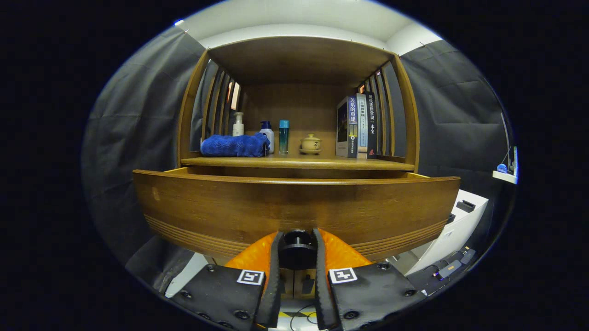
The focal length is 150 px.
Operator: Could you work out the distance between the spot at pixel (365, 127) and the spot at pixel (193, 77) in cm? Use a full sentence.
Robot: The distance separating the spot at pixel (365, 127) and the spot at pixel (193, 77) is roughly 54.4 cm.
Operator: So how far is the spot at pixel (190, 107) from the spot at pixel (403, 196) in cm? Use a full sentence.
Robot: From the spot at pixel (190, 107) to the spot at pixel (403, 196) it is 46.6 cm.
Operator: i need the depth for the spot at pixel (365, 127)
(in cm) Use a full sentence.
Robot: From where the picture was taken, the spot at pixel (365, 127) is about 43.8 cm away.
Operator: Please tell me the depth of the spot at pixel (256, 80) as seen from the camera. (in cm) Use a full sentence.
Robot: In camera coordinates, the spot at pixel (256, 80) has a depth of 52.6 cm.
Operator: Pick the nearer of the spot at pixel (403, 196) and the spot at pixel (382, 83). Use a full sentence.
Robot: Of the spot at pixel (403, 196) and the spot at pixel (382, 83), nearest the camera position is the spot at pixel (403, 196).
